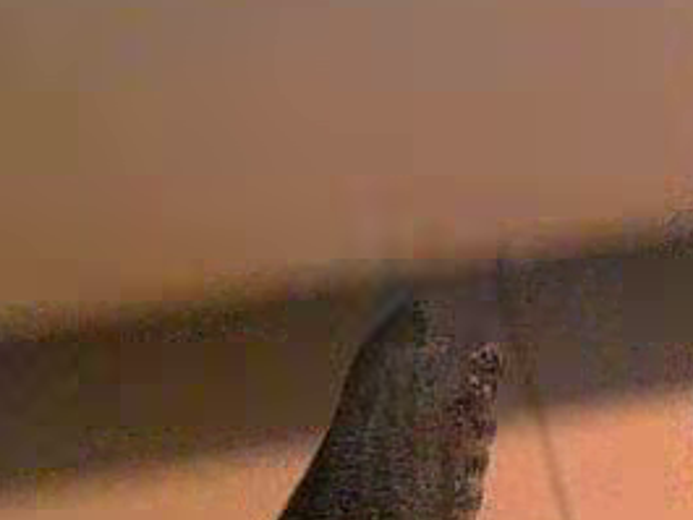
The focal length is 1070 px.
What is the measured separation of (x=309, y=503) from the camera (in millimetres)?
71

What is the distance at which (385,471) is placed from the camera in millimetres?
72

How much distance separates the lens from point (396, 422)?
0.252 feet

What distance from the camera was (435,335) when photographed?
0.089 meters

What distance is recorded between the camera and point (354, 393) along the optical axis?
0.083 m

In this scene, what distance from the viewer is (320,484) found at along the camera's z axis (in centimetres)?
7.2
